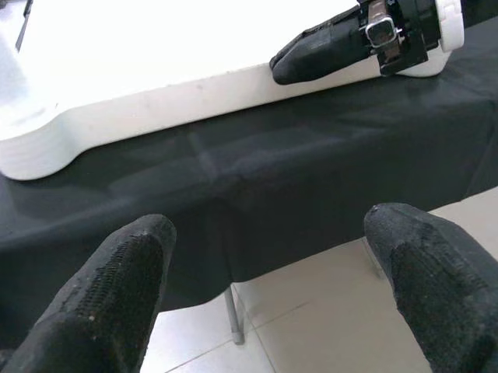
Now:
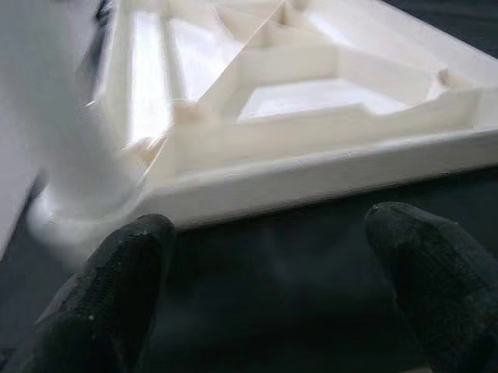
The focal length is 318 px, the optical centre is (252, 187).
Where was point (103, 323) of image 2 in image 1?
on the gripper
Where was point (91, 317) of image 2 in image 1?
on the gripper
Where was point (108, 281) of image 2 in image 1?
on the gripper
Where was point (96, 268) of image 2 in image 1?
on the gripper
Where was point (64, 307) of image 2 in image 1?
on the gripper
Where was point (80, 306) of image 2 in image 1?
on the gripper
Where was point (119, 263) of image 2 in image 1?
on the gripper
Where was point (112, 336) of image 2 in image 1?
on the gripper
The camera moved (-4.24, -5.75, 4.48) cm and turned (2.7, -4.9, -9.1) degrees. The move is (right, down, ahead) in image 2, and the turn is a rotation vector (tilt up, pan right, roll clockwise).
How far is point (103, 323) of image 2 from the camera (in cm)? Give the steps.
Match in image 1: it moves with the camera, so can't triangulate
Estimated depth ≈ 6.0 cm
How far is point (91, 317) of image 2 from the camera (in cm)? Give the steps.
Match in image 1: it moves with the camera, so can't triangulate
Estimated depth ≈ 5.9 cm
